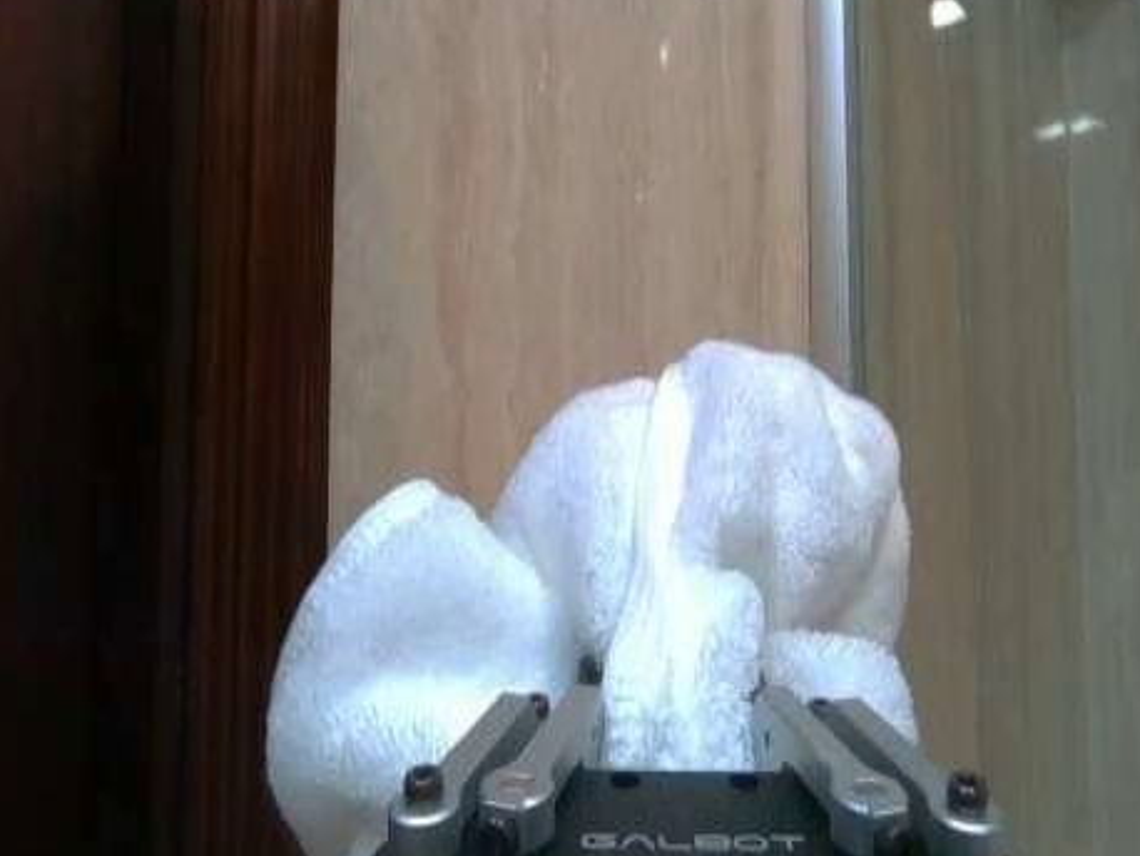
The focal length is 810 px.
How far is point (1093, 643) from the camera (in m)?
0.642
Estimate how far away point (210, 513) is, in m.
0.395
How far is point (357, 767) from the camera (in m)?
0.193
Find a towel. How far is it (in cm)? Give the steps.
Pixel: (700, 526)
Endpoints: (273, 788), (899, 493)
Size in pixels = √((899 − 273)² + (788 − 493)²) = 692 px
Real size ≈ 17.7 cm
Depth = focal length × real size / size in pixels = 810 × 17.7 / 692 = 20.7 cm
